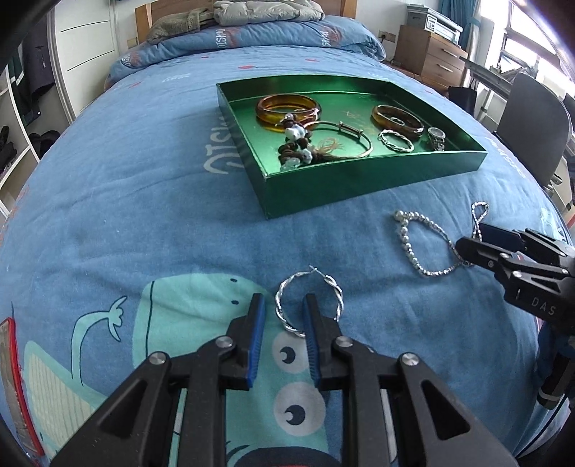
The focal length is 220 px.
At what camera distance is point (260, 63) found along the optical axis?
435mm

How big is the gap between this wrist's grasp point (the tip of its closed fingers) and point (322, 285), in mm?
26

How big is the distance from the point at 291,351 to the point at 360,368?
0.156ft

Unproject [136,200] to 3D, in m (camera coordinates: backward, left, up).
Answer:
(-0.148, 0.120, 0.033)

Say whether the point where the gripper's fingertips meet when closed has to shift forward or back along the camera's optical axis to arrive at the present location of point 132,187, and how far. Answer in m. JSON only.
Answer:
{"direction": "forward", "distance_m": 0.027}

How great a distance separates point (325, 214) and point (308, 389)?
10.7cm

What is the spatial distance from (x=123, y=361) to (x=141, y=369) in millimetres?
61

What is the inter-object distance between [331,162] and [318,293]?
75mm

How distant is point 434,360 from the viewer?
3.82 inches

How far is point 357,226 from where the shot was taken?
14.1cm

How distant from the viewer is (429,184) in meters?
0.169

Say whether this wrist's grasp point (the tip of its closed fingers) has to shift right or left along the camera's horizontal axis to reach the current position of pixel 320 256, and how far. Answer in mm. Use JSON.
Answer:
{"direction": "right", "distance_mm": 21}

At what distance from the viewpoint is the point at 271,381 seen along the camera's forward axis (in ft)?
0.307

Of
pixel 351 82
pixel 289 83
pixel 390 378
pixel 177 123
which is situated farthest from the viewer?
pixel 351 82

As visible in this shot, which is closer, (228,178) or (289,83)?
(228,178)

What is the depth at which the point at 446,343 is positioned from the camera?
0.101 m

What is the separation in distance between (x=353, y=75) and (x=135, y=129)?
0.488 m

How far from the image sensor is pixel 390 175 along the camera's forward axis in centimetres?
14.9

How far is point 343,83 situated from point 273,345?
36.1cm

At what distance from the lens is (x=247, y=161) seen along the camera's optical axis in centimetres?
14.5

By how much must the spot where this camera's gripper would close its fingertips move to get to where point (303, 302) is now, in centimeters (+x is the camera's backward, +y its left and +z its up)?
(1.7, -1.0, 0.3)

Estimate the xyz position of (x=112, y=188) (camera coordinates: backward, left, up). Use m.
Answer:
(-0.158, 0.164, 0.051)

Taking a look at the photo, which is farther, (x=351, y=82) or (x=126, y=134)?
(x=351, y=82)

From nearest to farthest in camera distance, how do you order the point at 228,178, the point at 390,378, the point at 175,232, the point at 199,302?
the point at 390,378
the point at 199,302
the point at 175,232
the point at 228,178

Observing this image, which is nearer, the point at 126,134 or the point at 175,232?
the point at 175,232

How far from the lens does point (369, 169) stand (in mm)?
135

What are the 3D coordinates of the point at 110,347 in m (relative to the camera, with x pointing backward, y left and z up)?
(-0.092, 0.107, -0.064)
